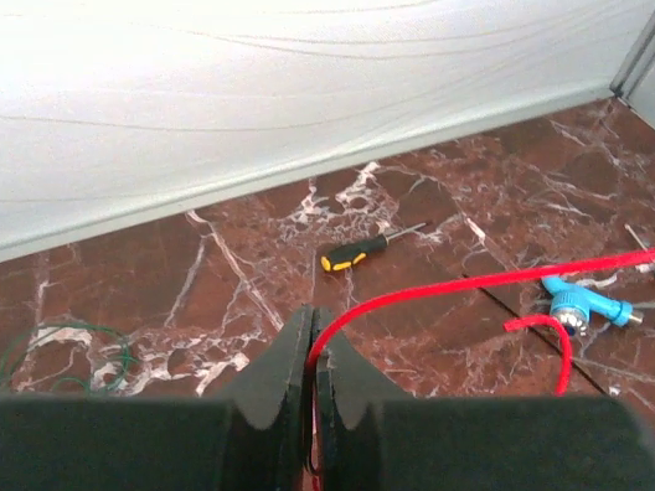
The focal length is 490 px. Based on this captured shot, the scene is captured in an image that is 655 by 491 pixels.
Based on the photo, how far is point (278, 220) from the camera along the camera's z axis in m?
0.602

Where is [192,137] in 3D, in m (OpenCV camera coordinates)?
(-0.157, -0.126, 0.562)

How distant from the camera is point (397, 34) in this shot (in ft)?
1.850

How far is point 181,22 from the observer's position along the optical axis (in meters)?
0.454

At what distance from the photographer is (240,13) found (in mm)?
469

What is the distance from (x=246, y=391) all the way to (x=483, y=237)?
1.837 ft

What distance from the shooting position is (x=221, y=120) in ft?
1.841

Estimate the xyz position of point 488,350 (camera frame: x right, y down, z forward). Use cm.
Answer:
(16.8, 11.0, 51.0)

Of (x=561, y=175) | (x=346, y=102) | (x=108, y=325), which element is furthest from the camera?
(x=561, y=175)

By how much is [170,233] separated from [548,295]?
447mm

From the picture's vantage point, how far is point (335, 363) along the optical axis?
9.7cm

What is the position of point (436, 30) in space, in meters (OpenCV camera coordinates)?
(0.129, -0.255, 0.582)

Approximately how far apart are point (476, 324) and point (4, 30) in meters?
0.525

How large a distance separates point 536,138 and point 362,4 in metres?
0.351

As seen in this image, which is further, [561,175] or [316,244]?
[561,175]

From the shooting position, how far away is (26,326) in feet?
1.632

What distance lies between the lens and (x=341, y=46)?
54.7 centimetres

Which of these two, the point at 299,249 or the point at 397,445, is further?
the point at 299,249

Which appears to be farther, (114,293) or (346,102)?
(346,102)

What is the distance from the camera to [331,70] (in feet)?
1.857

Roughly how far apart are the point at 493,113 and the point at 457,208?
0.678 ft

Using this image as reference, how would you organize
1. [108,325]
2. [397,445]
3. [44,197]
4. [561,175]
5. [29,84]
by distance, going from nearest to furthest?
1. [397,445]
2. [29,84]
3. [108,325]
4. [44,197]
5. [561,175]

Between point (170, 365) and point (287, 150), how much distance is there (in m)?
0.311
